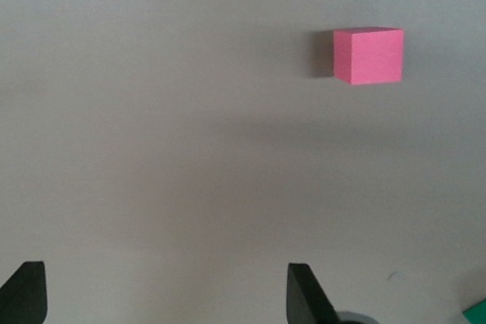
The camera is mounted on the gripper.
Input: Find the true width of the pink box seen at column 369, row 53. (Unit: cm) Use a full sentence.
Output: Edge to edge, the pink box seen at column 369, row 53 spans 7.7 centimetres.
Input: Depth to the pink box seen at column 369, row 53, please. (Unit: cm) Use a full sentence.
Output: The pink box seen at column 369, row 53 lies at roughly 46.8 centimetres from the camera.
